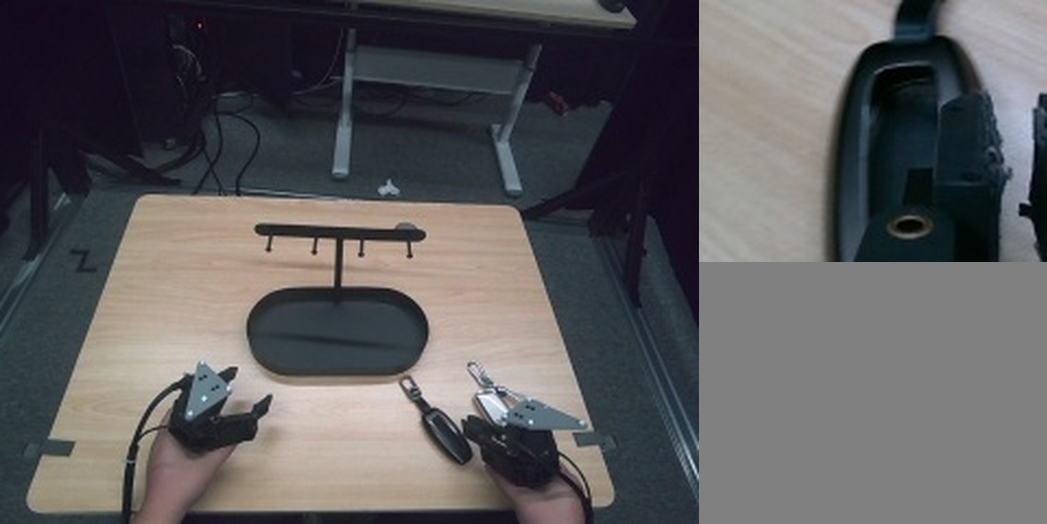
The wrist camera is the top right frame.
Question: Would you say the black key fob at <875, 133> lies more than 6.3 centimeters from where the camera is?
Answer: yes

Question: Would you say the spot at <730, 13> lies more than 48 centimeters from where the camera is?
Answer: no

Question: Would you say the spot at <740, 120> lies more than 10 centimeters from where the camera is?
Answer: yes

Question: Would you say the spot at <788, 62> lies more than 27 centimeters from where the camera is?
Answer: no

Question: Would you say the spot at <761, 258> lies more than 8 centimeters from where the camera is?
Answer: yes

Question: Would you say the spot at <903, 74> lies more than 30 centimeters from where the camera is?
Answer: no

